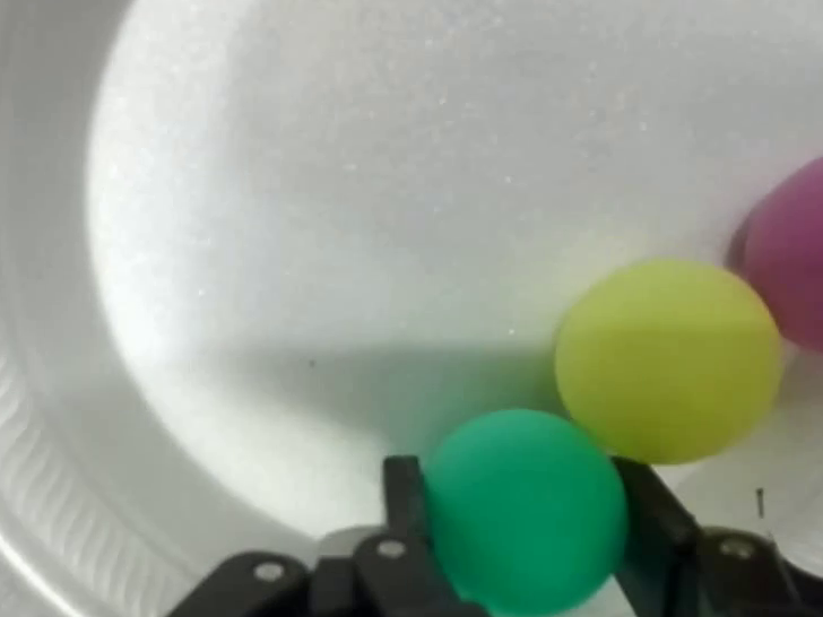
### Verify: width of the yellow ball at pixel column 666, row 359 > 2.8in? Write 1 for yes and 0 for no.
0

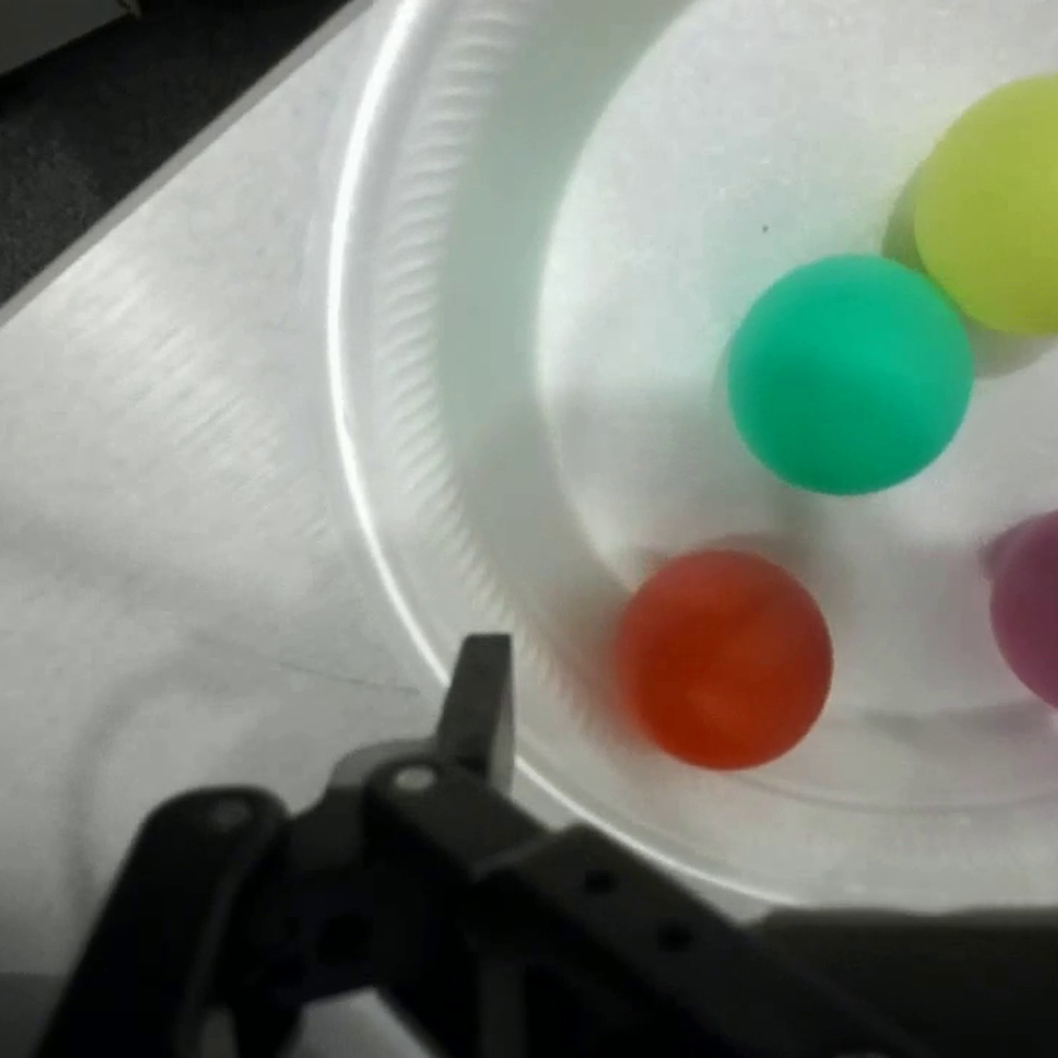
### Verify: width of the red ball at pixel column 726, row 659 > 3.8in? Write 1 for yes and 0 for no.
0

